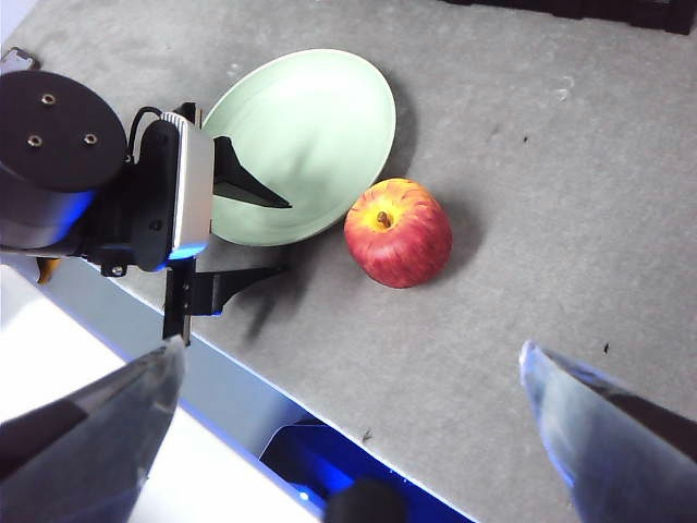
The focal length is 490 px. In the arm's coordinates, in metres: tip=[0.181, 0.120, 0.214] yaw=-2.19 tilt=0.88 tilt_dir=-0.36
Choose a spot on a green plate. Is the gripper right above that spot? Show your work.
Green plate: at (308, 120)
Going straight down, the gripper lands at: (454, 444)
Error right in the image ≈ -0.110 m
Error up in the image ≈ 0.291 m
Image right, in the arm's axes = (cos(yaw), sin(yaw)) = (cos(-2.19), sin(-2.19)) = (-0.580, -0.814)
Image up, in the arm's axes = (-sin(yaw), cos(yaw)) = (0.814, -0.580)
Move = error right * image right + error up * image up = -0.110 * (-0.580, -0.814) + 0.291 * (0.814, -0.580) = (0.301, -0.079) m
Target = tip + move = (0.181, 0.120) + (0.301, -0.079) = (0.482, 0.041) m
Distance to move = sqrt(0.301^2 + (-0.079)^2) = 0.311 m
Lined up (within 0.02 m)? 0.311 >= 0.02, so no
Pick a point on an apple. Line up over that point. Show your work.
Apple: at (398, 234)
Going straight down, the gripper lands at: (454, 444)
Error right in the image ≈ -0.016 m
Error up in the image ≈ 0.117 m
Image right, in the arm's axes = (cos(yaw), sin(yaw)) = (cos(-2.19), sin(-2.19)) = (-0.580, -0.814)
Image up, in the arm's axes = (-sin(yaw), cos(yaw)) = (0.814, -0.580)
Move = error right * image right + error up * image up = -0.016 * (-0.580, -0.814) + 0.117 * (0.814, -0.580) = (0.105, -0.055) m
Target = tip + move = (0.181, 0.120) + (0.105, -0.055) = (0.286, 0.065) m
Distance to move = sqrt(0.105^2 + (-0.055)^2) = 0.119 m
Lined up to begin with (within 0.02 m)? 0.119 >= 0.02, so no
